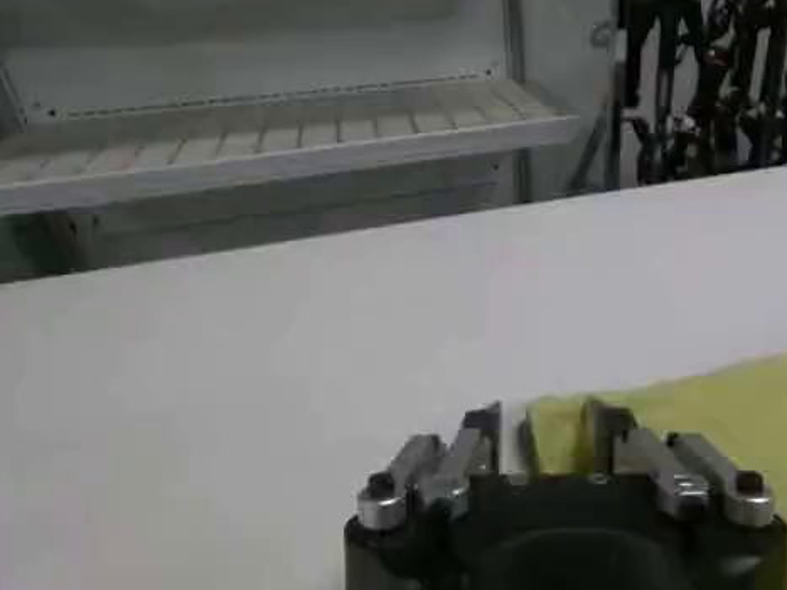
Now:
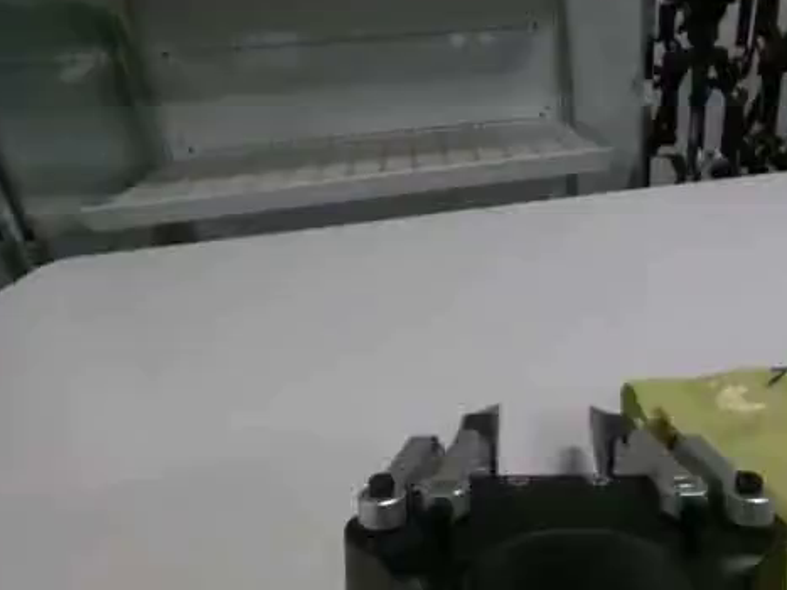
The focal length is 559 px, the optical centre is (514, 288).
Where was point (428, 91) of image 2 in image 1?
[354, 42]
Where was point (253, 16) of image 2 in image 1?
out of view
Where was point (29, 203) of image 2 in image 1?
out of view
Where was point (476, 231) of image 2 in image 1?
[418, 262]
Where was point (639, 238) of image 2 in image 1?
[649, 275]
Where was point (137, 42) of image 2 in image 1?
out of view
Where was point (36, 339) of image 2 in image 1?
out of view
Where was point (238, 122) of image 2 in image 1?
[114, 78]
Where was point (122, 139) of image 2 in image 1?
out of view
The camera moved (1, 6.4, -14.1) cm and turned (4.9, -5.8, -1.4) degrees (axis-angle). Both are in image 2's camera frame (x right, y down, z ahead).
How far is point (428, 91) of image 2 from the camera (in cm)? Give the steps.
Same point in image 1: (354, 42)
Lens distortion: small
Without the rotation = (354, 42) rotated by (-4.9, 5.8, 1.4) degrees = (423, 99)
Disparity in y = 99 - 91 = 8 px, too small to triangulate
Estimated depth ≈ 126.7 cm
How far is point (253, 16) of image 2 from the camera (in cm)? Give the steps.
Same point in image 1: out of view, so can't triangulate
Estimated depth ≈ 113.9 cm
